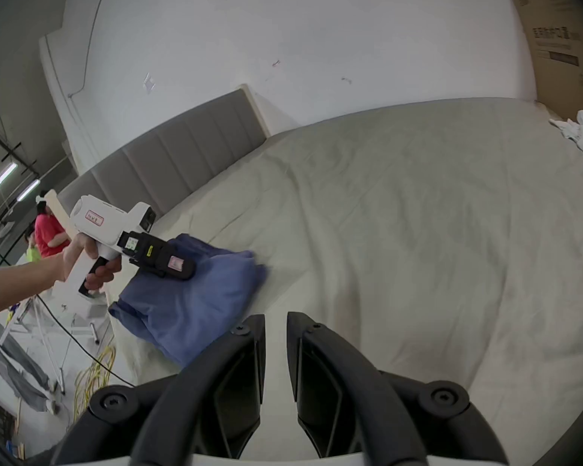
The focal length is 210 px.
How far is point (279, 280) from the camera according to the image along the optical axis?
10.34 inches

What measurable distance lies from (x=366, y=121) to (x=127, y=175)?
945 millimetres

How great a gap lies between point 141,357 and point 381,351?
0.328 metres

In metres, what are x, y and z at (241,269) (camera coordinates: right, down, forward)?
(-0.063, 0.046, 0.263)

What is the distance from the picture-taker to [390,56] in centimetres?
64.1

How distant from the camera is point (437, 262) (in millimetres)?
187

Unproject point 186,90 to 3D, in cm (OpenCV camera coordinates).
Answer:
(-81.8, -112.8, 130.1)

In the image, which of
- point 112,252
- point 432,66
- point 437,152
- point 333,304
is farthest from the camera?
point 432,66

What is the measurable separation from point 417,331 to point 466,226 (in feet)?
0.468

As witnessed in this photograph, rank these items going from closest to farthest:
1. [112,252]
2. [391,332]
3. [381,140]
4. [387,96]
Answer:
1. [391,332]
2. [112,252]
3. [381,140]
4. [387,96]

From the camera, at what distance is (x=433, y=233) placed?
0.216m

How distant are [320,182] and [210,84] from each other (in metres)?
1.350

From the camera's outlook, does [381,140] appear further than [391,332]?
Yes

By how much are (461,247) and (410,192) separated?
12.9 centimetres

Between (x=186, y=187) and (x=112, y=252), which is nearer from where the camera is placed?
(x=112, y=252)

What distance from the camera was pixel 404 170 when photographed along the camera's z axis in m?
0.339

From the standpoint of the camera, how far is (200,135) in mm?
887

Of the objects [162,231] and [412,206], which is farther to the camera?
[162,231]

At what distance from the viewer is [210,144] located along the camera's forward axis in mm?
941

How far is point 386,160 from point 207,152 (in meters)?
0.843

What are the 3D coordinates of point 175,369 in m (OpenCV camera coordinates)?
(-0.142, 0.175, 0.209)

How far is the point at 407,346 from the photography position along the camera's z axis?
145mm

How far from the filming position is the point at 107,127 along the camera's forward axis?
2040mm
